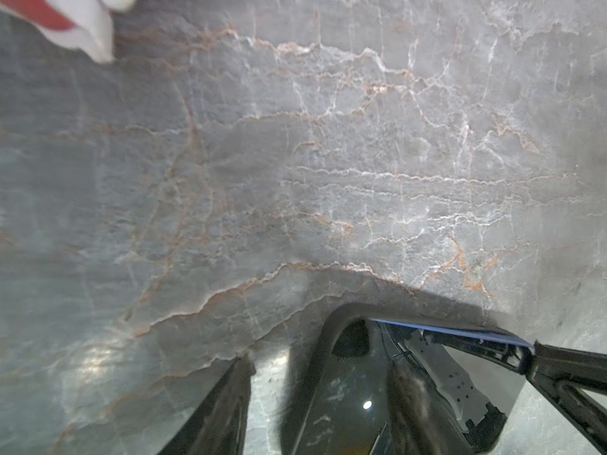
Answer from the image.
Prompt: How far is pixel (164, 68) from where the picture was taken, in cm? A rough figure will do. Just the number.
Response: 8

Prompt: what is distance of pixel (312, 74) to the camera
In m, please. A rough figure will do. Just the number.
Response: 0.09

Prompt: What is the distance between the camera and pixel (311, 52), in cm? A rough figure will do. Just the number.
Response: 9

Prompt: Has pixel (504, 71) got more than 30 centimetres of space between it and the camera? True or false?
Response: False

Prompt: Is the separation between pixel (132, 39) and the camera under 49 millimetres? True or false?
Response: False

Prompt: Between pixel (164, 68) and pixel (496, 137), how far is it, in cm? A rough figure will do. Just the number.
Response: 16

